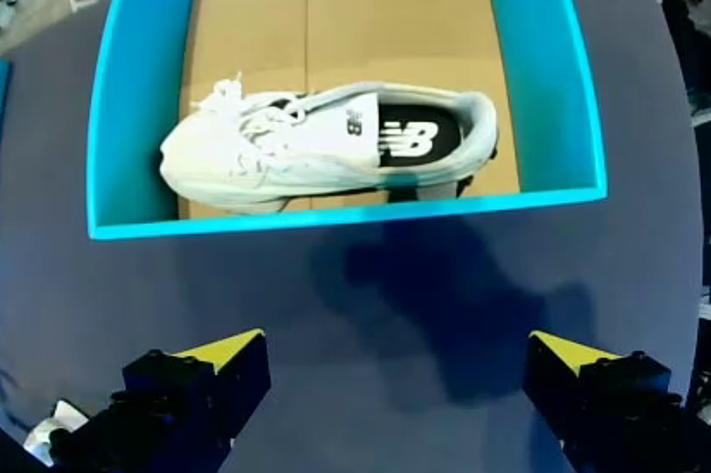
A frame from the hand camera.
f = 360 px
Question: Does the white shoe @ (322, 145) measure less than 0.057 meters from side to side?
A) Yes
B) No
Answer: B

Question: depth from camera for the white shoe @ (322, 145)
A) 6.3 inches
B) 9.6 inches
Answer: B

